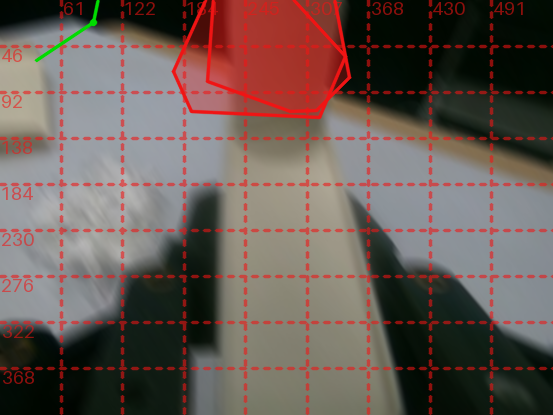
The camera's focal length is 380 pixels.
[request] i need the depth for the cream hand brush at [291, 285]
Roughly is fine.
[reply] approximately 3 in
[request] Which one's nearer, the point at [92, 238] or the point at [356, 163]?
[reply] the point at [92, 238]
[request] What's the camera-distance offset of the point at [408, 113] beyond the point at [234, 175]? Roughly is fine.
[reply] approximately 63 in
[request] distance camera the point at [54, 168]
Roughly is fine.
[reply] approximately 11 in
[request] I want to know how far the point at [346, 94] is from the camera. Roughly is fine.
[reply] approximately 74 in
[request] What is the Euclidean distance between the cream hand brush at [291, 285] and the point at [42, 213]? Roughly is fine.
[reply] approximately 8 in
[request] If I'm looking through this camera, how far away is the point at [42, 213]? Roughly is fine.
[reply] approximately 9 in
